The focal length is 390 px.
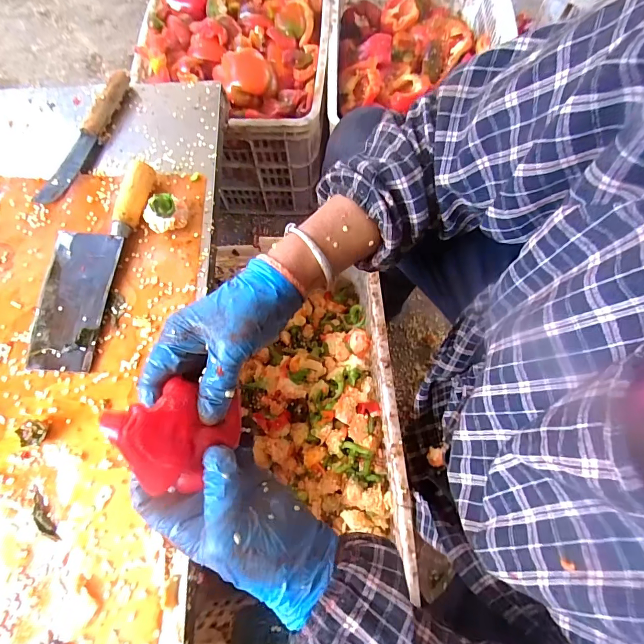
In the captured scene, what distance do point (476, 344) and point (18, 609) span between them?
523mm

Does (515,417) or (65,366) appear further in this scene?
(65,366)

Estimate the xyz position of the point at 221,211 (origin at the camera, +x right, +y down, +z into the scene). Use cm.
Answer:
(-24.9, -27.3, 95.8)

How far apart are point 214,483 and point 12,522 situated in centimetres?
28.2

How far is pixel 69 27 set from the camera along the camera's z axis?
1.210 meters

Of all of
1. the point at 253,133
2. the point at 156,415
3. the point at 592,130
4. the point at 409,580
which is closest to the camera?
the point at 592,130

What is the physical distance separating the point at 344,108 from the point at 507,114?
2.061ft

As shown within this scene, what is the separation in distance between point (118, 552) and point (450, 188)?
0.452m

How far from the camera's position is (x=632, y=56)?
6.47 inches

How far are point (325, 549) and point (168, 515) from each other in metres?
0.112

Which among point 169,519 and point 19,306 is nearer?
point 169,519

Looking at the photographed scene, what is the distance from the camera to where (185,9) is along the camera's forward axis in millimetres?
811

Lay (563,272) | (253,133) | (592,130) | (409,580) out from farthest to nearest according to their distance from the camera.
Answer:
(253,133) > (409,580) > (563,272) > (592,130)

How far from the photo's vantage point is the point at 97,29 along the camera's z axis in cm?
122.7

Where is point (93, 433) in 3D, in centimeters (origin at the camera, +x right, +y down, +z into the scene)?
(-24.4, 11.9, 41.9)

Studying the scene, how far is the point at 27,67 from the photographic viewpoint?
3.850 feet

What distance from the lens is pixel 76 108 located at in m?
0.579

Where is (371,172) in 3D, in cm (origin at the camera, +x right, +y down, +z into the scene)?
(4.0, -12.0, 31.2)

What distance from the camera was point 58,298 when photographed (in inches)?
18.31

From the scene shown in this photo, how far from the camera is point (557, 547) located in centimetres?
21.1

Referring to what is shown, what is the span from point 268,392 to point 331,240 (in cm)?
36.5

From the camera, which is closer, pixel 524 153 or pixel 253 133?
pixel 524 153

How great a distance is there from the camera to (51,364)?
44.3 cm
